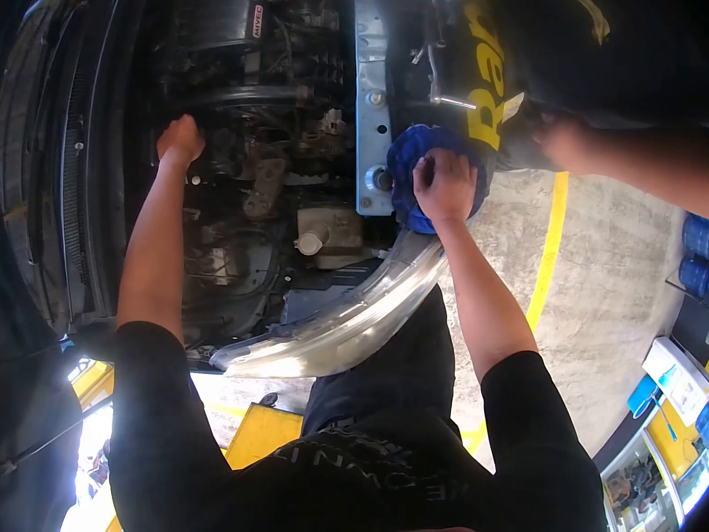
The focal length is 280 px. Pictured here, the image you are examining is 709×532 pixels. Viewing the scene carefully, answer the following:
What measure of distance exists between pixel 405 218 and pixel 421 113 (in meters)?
0.19

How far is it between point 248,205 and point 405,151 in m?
0.37

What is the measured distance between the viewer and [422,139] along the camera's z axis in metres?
0.44

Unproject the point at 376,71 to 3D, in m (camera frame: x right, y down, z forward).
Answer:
(0.044, -0.337, 0.402)

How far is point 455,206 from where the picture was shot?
0.43 m

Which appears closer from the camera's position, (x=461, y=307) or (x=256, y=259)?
(x=461, y=307)

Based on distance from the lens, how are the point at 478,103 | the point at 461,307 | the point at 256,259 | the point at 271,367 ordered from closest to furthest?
the point at 461,307, the point at 478,103, the point at 271,367, the point at 256,259

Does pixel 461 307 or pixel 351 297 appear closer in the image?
pixel 461 307

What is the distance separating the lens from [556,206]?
1.14m

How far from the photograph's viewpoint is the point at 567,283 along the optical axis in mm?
1279

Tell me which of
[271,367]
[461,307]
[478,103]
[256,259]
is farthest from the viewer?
[256,259]

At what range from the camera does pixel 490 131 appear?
0.43 m

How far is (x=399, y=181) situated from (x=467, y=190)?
11.5 centimetres

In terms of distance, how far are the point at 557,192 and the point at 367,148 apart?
125.1cm

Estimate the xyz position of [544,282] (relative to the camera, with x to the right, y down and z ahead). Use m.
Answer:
(1.052, 0.086, 1.291)

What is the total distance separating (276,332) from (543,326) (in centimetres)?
155.5

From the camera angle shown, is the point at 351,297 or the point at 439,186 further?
the point at 351,297

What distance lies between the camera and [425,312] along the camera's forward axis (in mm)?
710

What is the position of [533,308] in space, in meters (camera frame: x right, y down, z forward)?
(1.006, 0.227, 1.331)

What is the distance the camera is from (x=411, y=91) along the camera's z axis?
0.41 m

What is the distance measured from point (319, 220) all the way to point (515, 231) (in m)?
1.05

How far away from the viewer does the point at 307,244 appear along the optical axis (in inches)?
20.68

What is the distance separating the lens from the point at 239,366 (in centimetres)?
50.3
